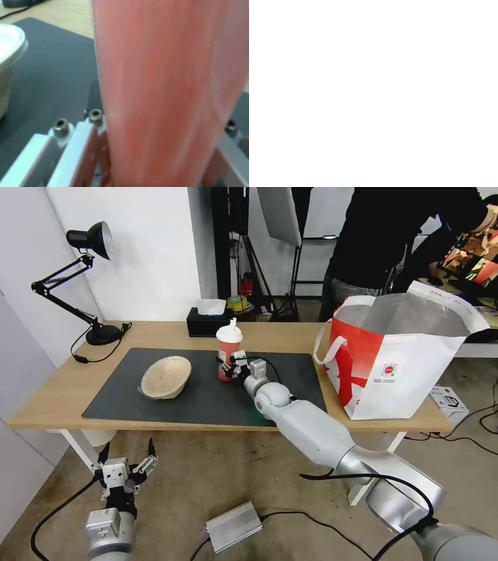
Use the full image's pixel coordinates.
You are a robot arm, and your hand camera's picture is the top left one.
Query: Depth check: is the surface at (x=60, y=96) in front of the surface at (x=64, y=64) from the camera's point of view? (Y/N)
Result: Y
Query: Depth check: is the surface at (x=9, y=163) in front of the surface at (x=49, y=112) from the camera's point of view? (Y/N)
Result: Y
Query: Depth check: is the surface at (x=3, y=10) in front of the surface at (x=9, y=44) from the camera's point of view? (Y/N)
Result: N
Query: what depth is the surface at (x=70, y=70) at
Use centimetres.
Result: The surface at (x=70, y=70) sits about 26.4 cm away.
